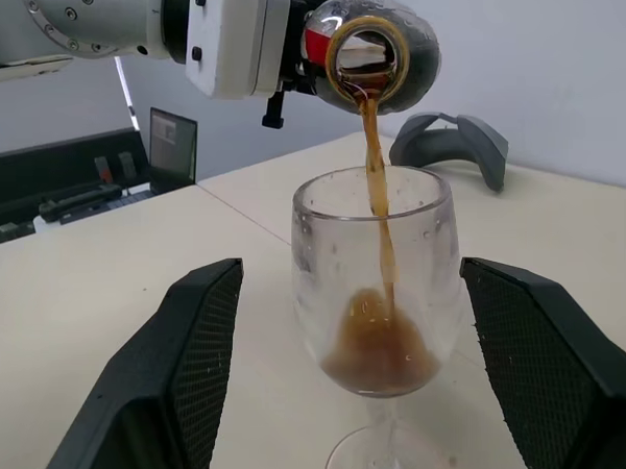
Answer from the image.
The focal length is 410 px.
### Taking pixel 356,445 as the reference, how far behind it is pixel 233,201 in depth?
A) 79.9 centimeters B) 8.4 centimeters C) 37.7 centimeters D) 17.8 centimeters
C)

